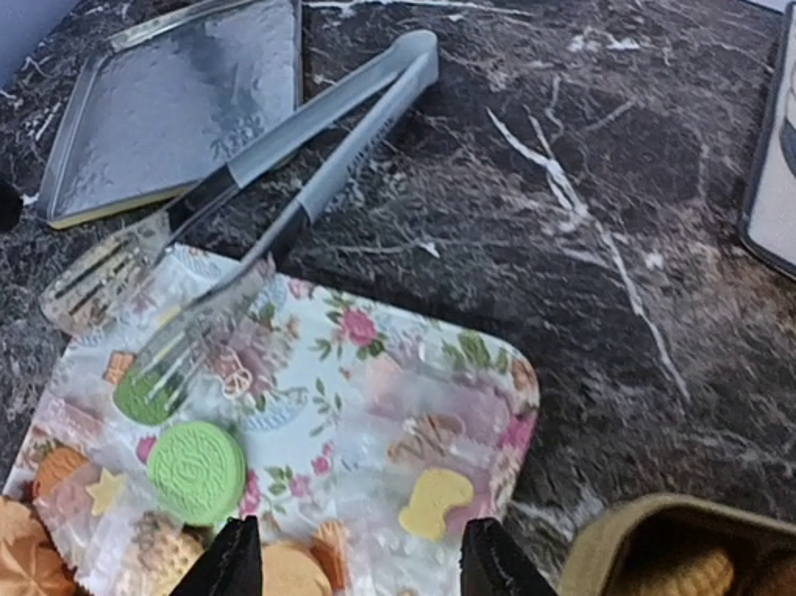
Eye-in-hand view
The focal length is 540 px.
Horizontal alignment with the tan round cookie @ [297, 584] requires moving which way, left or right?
left
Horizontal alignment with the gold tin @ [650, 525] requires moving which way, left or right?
right
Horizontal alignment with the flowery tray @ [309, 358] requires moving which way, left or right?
left
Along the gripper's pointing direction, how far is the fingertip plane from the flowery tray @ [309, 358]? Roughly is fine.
12 centimetres
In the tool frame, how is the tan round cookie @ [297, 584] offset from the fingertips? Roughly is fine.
left: 2 centimetres, down: 8 centimetres, forward: 4 centimetres
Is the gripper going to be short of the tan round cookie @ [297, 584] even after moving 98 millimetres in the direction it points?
nope
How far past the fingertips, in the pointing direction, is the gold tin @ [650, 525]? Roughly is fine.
2 centimetres
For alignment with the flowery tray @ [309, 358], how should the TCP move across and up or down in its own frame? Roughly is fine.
left: 2 centimetres, down: 4 centimetres
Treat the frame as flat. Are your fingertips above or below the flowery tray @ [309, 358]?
below
